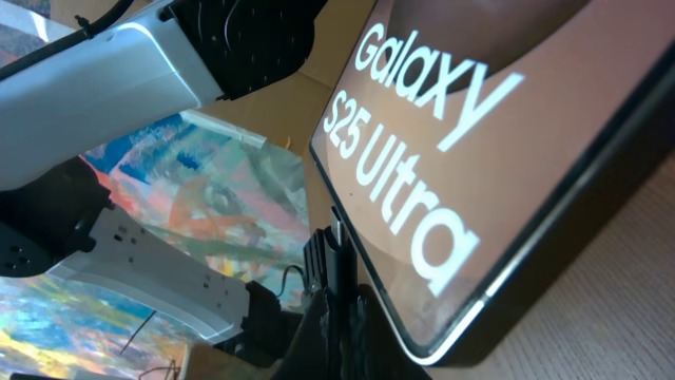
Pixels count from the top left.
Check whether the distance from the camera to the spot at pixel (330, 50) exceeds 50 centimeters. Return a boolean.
true

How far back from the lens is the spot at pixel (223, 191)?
About 101.5 centimeters from the camera.

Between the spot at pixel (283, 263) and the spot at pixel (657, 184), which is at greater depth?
The more distant is the spot at pixel (283, 263).

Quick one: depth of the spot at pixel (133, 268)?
It's roughly 31.9 centimeters from the lens.

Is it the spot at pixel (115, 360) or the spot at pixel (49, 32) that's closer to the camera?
the spot at pixel (49, 32)

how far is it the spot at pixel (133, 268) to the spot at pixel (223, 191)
71.3 centimeters or so.

